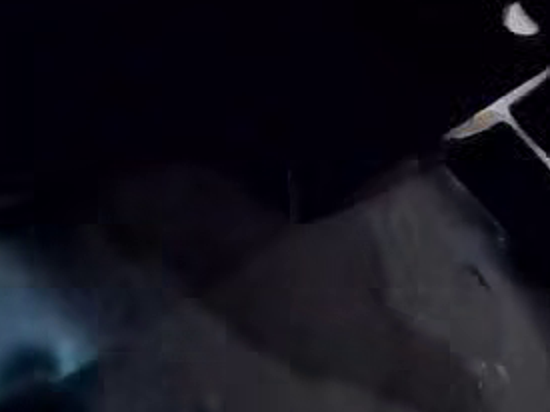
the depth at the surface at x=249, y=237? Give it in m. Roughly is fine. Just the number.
0.10
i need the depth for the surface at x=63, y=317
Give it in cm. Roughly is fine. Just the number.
9
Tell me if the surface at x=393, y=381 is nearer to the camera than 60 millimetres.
No.
